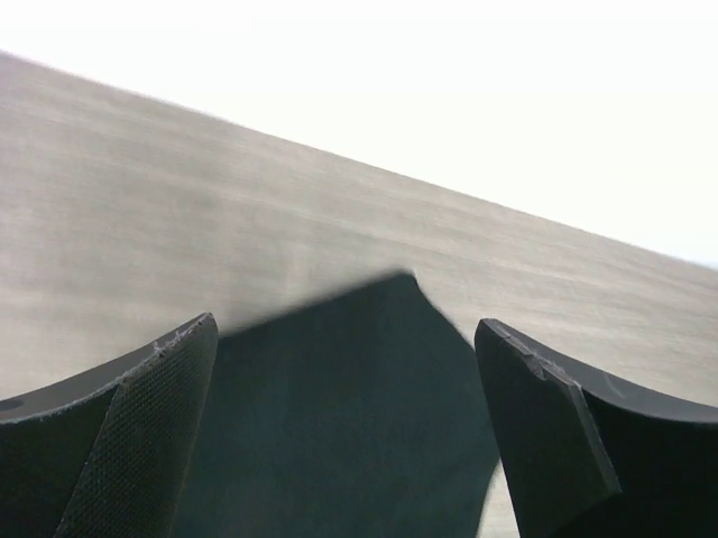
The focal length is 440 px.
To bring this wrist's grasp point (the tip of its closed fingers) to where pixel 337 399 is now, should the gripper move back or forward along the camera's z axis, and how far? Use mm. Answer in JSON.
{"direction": "forward", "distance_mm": 89}

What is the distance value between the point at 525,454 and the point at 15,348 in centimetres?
21.2

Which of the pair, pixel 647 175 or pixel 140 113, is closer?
pixel 140 113

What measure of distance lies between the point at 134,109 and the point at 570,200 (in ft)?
0.93

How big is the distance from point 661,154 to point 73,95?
327 mm

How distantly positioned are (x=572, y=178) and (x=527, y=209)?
0.04 metres

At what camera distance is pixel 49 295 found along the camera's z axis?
0.657 ft

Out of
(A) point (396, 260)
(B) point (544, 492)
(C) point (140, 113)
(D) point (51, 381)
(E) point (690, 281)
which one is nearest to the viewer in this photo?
(B) point (544, 492)

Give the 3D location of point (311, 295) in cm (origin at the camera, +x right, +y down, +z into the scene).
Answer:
(-2.7, 1.3, 24.4)

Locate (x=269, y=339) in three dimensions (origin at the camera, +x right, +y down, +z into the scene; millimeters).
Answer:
(-47, 35, 229)

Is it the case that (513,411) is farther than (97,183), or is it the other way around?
(97,183)

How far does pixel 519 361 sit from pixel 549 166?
0.667 feet

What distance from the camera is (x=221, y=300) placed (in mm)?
227

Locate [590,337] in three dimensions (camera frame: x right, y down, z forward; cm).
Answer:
(16.4, 4.7, 31.1)

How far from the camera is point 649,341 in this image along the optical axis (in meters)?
0.33

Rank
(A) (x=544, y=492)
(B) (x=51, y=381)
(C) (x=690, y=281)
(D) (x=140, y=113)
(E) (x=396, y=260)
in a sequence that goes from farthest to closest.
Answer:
1. (C) (x=690, y=281)
2. (E) (x=396, y=260)
3. (D) (x=140, y=113)
4. (B) (x=51, y=381)
5. (A) (x=544, y=492)

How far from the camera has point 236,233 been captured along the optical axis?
9.23 inches

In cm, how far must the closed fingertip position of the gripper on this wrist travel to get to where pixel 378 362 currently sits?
10.5

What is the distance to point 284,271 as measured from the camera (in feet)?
0.79

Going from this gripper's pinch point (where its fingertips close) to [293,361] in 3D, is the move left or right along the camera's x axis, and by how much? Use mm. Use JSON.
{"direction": "left", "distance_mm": 32}

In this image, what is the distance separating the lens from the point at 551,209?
314 millimetres

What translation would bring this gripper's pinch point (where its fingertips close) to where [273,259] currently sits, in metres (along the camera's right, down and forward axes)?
(-0.044, -0.025, 0.090)

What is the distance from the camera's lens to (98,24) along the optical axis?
0.648 ft

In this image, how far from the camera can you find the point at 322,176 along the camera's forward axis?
0.844ft

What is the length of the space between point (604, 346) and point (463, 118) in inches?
7.75

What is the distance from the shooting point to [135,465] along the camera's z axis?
0.299ft
